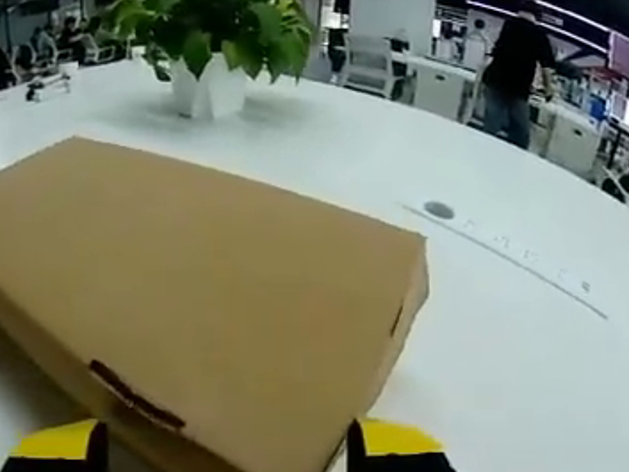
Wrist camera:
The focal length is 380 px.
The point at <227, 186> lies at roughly 20.8 centimetres from the camera.
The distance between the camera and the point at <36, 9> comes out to 424.6 centimetres.
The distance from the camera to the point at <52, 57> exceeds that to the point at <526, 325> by 419.5 centimetres.
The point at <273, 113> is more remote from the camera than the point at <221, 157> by 23.3 centimetres.
